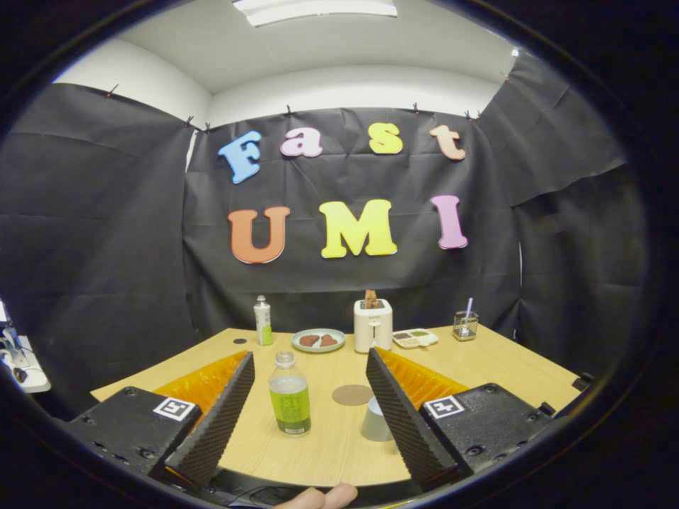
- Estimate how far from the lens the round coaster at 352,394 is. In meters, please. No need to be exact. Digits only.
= 0.43
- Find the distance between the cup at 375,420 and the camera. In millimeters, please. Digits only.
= 247
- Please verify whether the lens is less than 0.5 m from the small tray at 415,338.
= No
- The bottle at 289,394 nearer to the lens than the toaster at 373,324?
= Yes
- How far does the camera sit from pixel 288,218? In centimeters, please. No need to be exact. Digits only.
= 109
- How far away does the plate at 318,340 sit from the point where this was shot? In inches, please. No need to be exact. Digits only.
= 32
